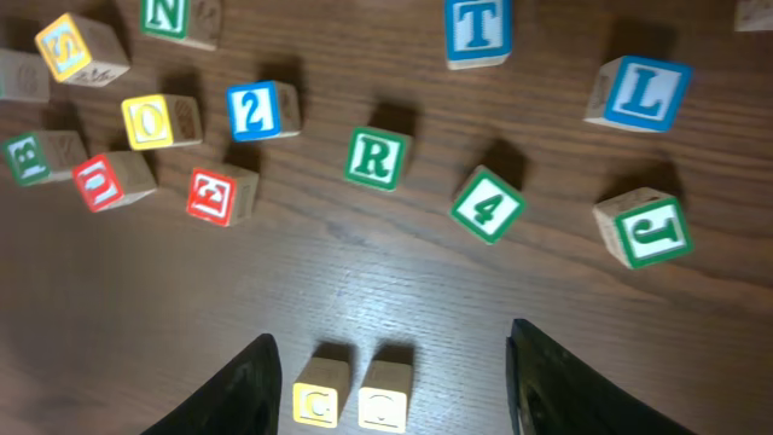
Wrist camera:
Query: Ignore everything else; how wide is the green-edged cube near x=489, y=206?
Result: Approximately 3.2 cm.
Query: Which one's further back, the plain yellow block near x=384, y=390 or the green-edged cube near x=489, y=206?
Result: The plain yellow block.
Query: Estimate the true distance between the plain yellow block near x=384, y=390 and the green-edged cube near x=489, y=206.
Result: Approximately 13.1 cm.
